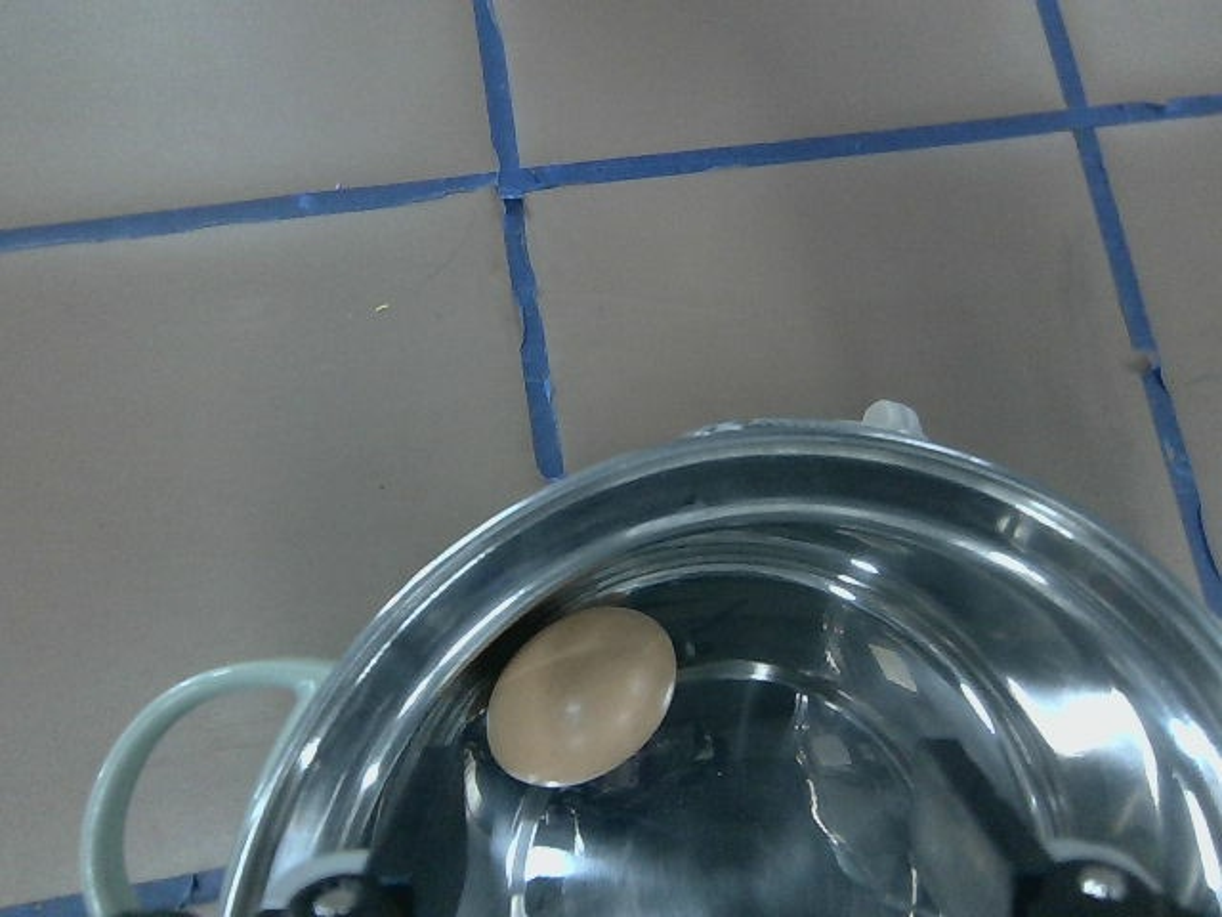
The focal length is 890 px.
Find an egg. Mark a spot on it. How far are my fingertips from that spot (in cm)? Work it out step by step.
Where the fingertips would meet: pixel (684, 779), depth ≈ 16.0 cm
Egg: pixel (579, 702), depth ≈ 23.8 cm
Forward = object depth − fingertip depth = 23.8 − 16.0 = 7.8 cm
Right of the fingertips ≈ -2.2 cm
Down from the fingertips ≈ 0.7 cm
Total distance = √(forward² + right² + down²) = √(7.8² + (-2.2)² + 0.7²) = 8.1 cm
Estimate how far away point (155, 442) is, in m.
0.317
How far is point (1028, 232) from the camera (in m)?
0.361
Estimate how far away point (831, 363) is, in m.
0.343
